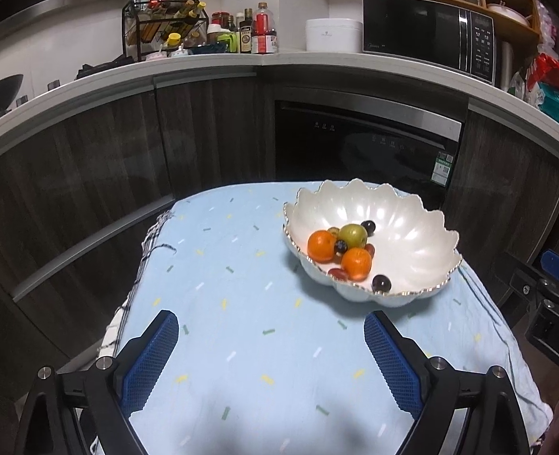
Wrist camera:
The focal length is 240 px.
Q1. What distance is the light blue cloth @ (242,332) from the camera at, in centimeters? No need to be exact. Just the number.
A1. 26

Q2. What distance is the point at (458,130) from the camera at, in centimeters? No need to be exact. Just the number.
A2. 42

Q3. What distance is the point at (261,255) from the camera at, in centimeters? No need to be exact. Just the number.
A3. 38

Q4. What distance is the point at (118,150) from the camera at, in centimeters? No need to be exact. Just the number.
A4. 47

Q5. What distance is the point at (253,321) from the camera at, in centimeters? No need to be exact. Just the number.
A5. 28

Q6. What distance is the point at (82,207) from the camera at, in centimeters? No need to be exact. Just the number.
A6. 44

